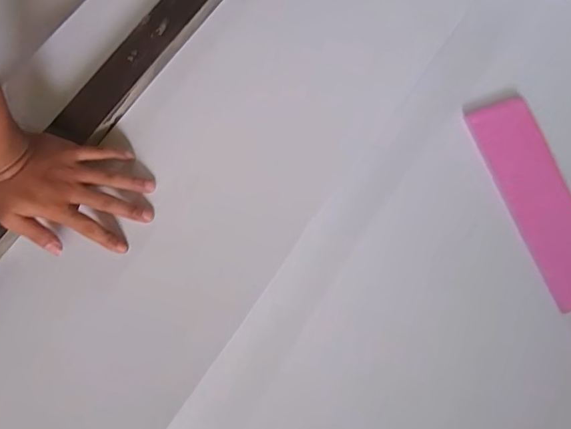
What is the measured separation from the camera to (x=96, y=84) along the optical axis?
0.548 m

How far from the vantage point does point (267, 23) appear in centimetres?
62.7

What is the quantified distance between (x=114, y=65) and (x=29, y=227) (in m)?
0.224

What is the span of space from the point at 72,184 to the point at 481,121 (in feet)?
1.725

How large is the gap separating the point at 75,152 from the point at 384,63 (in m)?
0.426

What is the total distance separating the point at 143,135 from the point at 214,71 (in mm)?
133

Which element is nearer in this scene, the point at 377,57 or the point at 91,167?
the point at 91,167

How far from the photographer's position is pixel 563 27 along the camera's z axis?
2.233 ft

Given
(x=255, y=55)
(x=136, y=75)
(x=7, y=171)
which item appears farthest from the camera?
(x=255, y=55)

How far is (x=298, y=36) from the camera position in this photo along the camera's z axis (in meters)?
0.638

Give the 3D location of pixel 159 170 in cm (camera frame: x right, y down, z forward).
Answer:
(-16.8, -5.9, 59.6)

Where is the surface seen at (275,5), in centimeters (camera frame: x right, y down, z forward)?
(-1.4, -28.8, 62.5)

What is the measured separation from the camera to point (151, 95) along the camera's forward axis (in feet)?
1.963

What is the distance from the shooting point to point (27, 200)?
1.575 feet

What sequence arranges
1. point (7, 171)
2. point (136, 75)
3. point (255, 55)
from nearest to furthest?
point (7, 171) → point (136, 75) → point (255, 55)

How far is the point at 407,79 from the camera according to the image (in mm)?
641

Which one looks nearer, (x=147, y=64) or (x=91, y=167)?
(x=91, y=167)

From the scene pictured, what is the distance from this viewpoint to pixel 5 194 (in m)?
0.473

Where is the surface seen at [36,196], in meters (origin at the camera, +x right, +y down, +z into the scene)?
(-0.274, -0.019, 0.484)

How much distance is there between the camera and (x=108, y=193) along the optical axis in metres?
0.518

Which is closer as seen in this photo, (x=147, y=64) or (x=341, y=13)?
(x=147, y=64)

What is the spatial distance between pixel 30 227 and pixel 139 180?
0.129 metres

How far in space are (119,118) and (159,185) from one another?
0.321ft
